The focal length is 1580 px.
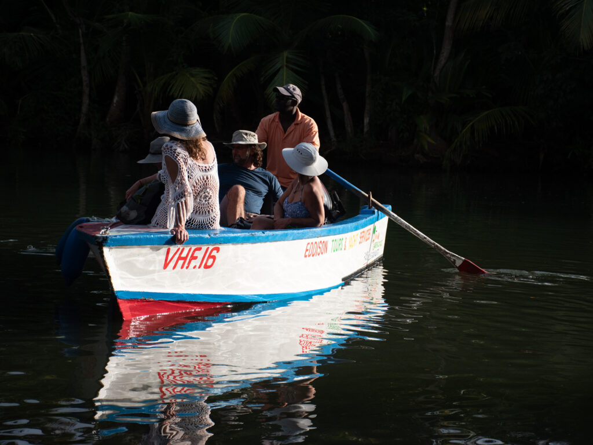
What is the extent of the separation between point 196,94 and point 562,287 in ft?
99.7

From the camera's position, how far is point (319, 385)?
349 inches

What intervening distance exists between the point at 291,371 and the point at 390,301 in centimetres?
409

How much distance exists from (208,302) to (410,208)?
46.5 ft

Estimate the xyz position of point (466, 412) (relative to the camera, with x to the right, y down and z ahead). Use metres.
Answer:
(0.88, 0.98, 8.16)

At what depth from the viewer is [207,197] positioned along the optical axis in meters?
11.8

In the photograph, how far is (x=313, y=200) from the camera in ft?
43.9

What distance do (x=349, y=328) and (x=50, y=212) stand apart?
1147 cm

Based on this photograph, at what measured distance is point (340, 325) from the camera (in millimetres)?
11617

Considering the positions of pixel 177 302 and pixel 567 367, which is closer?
pixel 567 367

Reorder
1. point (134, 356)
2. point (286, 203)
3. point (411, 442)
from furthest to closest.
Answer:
point (286, 203) > point (134, 356) > point (411, 442)

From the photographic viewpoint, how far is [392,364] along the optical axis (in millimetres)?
9773

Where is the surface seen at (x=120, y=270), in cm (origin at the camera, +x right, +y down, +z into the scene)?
(-120, 33, 1077)

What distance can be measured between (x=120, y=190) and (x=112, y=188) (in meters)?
0.82

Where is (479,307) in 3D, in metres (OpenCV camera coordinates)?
(1.51, 0.71, 13.09)

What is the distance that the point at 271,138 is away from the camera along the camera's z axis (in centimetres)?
1585

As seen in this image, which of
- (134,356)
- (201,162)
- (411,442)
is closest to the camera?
(411,442)

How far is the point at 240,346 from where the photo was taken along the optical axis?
10359 millimetres

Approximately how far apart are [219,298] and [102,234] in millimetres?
1799

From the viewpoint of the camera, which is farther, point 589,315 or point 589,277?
point 589,277

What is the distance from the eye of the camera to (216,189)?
11.9 meters

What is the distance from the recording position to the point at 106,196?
26.7m

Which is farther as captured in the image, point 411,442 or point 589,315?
point 589,315
